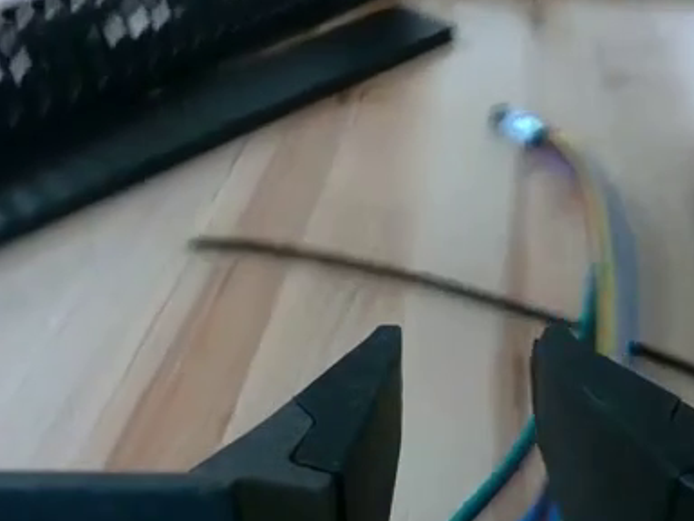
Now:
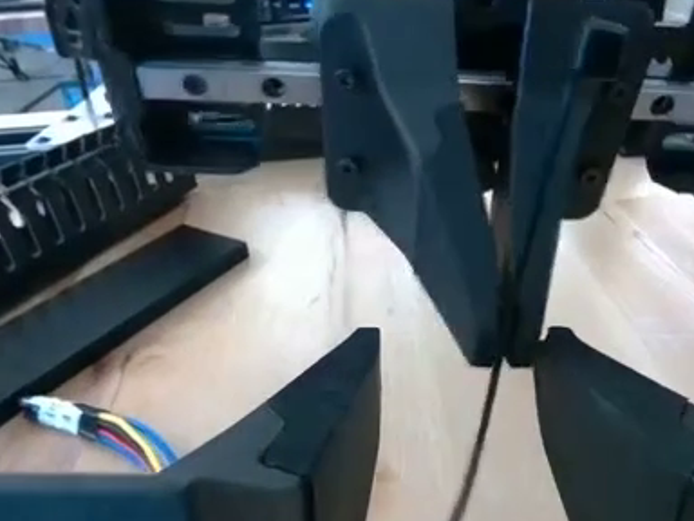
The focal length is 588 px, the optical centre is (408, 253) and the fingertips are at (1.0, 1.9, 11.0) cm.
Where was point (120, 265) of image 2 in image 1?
[344, 29]
